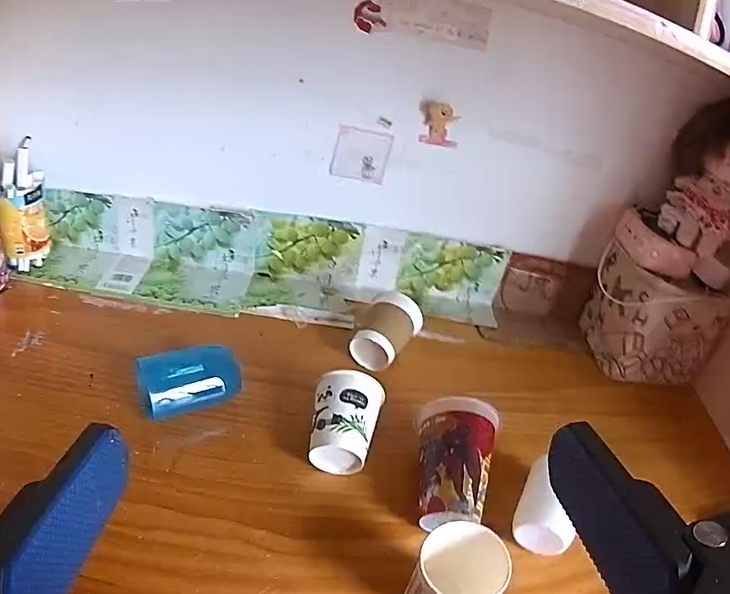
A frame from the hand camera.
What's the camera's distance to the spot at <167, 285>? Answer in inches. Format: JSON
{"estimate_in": 26.5}
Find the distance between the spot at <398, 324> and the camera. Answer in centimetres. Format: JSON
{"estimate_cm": 61.1}
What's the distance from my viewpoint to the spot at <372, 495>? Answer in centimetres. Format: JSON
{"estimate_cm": 46.6}
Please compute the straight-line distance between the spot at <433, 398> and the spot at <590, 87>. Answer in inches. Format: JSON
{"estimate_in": 17.9}
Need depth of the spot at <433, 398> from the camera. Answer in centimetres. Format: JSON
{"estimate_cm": 59.5}
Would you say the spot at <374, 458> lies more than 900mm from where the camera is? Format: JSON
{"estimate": false}
